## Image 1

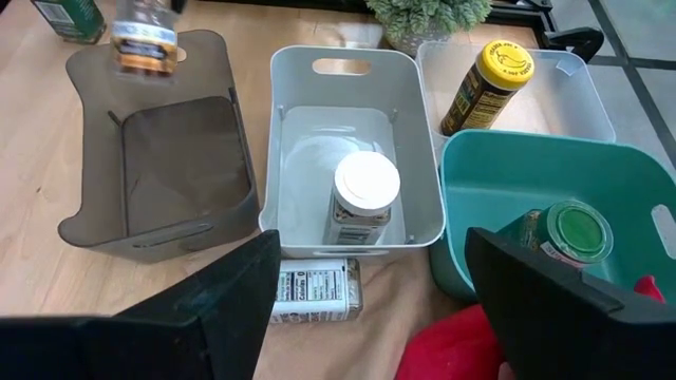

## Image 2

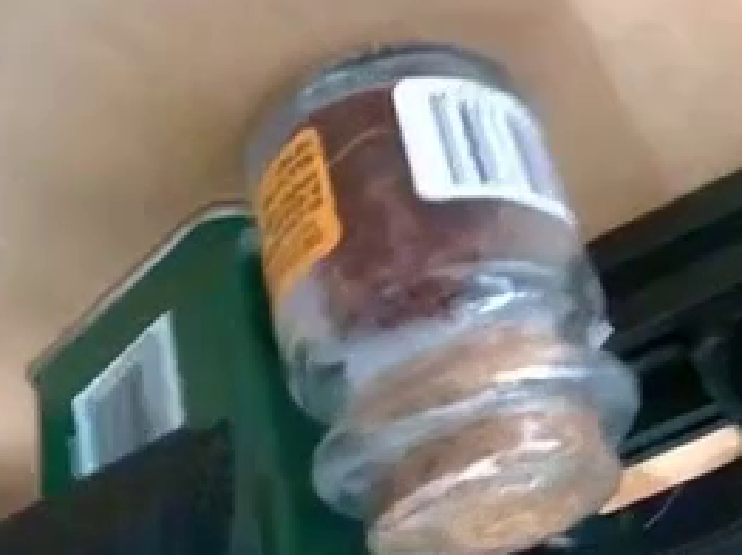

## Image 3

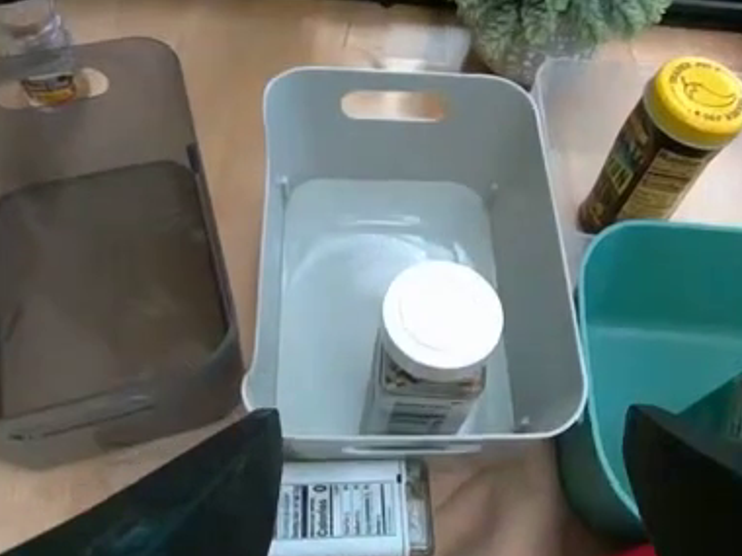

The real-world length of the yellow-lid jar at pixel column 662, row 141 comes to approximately 109 millimetres.
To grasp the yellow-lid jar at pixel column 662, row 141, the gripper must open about 47 millimetres.
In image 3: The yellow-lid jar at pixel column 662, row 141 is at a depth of 308 millimetres.
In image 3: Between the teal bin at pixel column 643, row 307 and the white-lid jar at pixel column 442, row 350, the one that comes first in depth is the white-lid jar.
